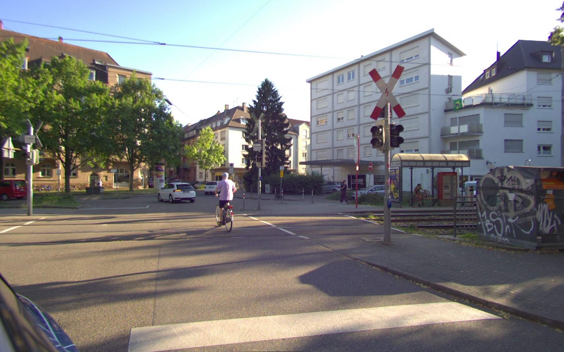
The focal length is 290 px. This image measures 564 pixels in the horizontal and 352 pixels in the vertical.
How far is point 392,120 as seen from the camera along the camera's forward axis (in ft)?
128

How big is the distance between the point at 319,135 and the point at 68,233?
44.9 m

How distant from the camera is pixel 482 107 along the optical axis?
34.1 m

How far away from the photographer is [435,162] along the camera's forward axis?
1599cm

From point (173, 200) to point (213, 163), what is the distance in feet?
116

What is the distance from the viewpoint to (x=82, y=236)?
25.8 feet

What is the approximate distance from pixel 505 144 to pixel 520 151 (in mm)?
1936

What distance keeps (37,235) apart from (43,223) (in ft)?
9.94

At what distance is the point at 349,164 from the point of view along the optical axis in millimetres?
42214

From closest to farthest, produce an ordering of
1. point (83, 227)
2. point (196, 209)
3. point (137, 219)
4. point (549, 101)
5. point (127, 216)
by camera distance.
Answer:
point (83, 227) → point (137, 219) → point (127, 216) → point (196, 209) → point (549, 101)

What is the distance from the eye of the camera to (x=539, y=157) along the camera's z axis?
34.2 metres

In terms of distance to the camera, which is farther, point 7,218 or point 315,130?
point 315,130

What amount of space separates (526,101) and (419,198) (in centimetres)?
2911

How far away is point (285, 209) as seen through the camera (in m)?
15.5

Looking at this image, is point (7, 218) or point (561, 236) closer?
point (561, 236)

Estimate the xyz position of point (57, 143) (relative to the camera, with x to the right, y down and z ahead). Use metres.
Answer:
(-22.55, -3.20, 30.00)

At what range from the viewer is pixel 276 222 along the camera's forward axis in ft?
34.2

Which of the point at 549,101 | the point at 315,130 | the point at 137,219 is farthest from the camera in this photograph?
the point at 315,130

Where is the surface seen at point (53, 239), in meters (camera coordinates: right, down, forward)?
(-5.81, 1.63, 7.60)

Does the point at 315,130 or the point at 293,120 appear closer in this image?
the point at 315,130

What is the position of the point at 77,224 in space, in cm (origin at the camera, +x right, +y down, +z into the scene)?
(-689, 165, 1007)

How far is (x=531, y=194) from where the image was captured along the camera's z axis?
621 centimetres

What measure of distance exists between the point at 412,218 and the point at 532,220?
5.90 meters
